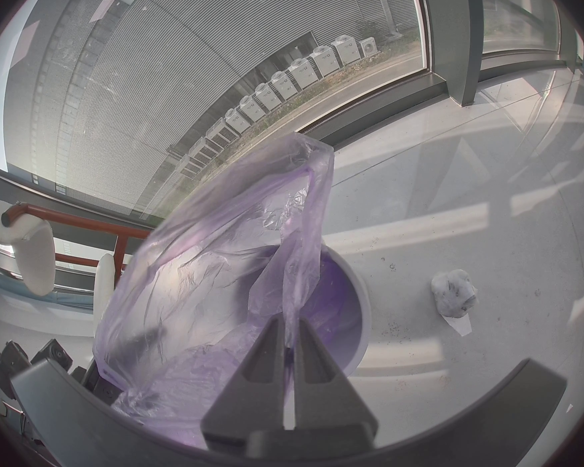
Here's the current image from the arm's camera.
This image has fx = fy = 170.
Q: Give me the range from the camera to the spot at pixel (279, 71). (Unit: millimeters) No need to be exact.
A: 341
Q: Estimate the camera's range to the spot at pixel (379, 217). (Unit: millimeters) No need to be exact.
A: 413
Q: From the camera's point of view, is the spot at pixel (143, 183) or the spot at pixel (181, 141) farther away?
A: spot at pixel (143, 183)
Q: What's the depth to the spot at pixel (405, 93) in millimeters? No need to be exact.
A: 371
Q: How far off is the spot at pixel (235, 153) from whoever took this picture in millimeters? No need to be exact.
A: 554
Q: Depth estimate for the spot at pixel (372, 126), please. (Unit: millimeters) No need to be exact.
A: 461
